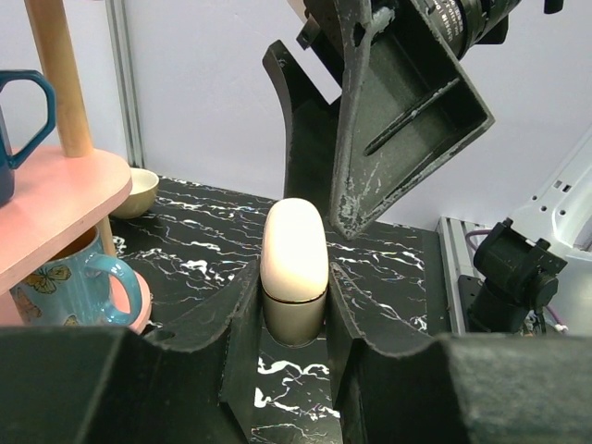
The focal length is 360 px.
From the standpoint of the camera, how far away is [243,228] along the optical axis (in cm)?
65.8

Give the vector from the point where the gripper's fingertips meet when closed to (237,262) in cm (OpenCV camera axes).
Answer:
(-9.3, 3.9, 42.3)

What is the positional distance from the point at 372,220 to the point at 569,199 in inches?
14.08

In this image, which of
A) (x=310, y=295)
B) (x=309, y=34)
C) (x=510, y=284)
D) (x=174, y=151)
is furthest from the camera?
(x=174, y=151)

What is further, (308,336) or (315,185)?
(315,185)

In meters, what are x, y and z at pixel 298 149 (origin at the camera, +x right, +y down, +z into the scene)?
(0.001, -0.045, 0.213)

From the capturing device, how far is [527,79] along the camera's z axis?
62.0cm

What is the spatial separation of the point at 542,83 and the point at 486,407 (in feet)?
2.501

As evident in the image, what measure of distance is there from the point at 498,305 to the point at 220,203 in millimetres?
513

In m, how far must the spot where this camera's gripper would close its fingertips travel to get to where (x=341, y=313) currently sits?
0.059

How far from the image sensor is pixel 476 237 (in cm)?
71.0

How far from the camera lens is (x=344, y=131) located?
0.144 metres

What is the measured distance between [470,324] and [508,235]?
5.27 inches

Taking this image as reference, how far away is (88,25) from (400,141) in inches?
30.35

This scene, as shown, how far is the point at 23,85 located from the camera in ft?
1.945

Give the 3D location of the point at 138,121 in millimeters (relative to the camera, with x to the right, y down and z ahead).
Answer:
(-372, -242, 837)

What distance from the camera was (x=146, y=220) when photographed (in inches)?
25.58

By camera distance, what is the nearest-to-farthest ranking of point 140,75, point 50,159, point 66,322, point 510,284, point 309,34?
point 309,34 → point 66,322 → point 50,159 → point 510,284 → point 140,75

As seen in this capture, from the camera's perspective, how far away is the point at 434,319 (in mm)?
515

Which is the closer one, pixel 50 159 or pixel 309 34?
pixel 309 34

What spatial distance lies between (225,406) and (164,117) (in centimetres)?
85.3

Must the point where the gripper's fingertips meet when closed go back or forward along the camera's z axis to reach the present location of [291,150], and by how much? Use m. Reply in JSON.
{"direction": "forward", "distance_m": 0.063}

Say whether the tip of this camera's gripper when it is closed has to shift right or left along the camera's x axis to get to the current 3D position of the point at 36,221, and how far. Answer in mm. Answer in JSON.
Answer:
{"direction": "left", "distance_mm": 201}

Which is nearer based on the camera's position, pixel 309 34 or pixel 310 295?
pixel 310 295

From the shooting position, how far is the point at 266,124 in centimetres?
76.3

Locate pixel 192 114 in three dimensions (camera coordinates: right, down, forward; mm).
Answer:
(-231, -246, 796)

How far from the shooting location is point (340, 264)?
59.5 cm
